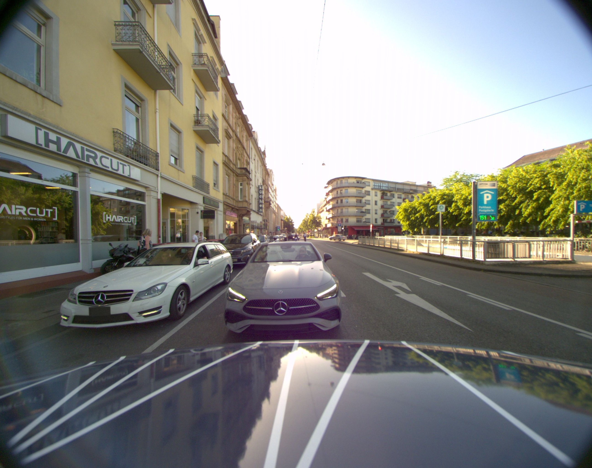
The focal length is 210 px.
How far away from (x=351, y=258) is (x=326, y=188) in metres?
64.3

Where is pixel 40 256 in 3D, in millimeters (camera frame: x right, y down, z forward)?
(-7003, 540, 5674)

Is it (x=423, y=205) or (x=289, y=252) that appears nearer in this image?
(x=289, y=252)

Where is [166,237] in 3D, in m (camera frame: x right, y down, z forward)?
(-8.41, 0.07, 13.36)

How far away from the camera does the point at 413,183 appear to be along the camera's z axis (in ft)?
232

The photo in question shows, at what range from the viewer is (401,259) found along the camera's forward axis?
1348 centimetres

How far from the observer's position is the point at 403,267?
1031 cm

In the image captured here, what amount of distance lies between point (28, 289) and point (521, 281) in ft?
48.5

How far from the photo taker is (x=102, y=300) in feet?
10.7

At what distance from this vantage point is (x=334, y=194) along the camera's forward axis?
2447 inches

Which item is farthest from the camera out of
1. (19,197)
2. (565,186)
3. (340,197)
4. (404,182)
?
(404,182)

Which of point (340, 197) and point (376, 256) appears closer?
point (376, 256)

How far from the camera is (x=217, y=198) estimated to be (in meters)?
17.7

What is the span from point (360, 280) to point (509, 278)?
5750 mm

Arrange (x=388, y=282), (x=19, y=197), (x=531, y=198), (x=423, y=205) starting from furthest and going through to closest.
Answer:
(x=423, y=205), (x=531, y=198), (x=19, y=197), (x=388, y=282)

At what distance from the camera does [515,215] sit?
18830 millimetres

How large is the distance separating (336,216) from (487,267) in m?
54.4

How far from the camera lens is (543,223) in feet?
54.6

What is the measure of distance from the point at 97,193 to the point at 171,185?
4.28 m

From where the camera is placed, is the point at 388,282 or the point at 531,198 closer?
the point at 388,282

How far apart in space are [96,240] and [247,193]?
21.2 m

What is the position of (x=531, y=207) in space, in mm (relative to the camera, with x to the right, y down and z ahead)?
(19067, -2364, 16943)

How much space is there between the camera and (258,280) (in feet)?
11.6
